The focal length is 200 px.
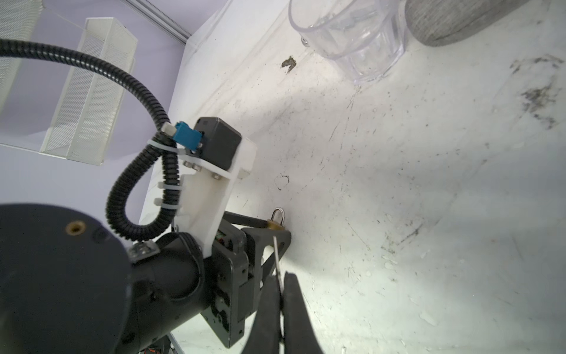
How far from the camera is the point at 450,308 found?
13.2 centimetres

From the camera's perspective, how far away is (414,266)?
0.149 m

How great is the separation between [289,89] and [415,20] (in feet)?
0.520

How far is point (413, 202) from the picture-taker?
158 millimetres

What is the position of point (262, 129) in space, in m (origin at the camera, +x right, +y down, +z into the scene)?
(-0.026, -0.060, 0.306)

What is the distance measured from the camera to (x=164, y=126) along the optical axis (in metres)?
0.128

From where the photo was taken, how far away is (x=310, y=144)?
0.239m

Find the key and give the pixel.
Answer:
[276, 254]

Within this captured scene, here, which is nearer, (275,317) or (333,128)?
(275,317)

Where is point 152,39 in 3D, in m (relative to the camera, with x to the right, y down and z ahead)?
(-0.420, -0.408, 0.656)

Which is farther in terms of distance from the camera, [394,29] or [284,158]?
[284,158]

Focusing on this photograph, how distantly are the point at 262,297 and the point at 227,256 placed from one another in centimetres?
6.6

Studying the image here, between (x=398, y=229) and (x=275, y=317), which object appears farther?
(x=398, y=229)

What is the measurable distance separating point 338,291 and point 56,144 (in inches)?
27.54

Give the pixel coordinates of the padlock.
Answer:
(276,225)

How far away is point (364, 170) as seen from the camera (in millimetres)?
189

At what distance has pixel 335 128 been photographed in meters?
0.220

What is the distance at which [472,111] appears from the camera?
0.483 feet

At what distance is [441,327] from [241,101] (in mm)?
363
